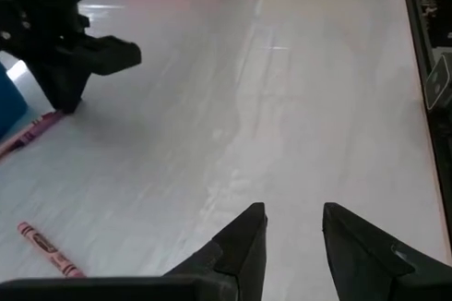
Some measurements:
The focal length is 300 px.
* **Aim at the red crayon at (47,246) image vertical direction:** Down
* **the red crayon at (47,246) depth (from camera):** 24 centimetres
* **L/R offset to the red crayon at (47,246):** 19 centimetres left
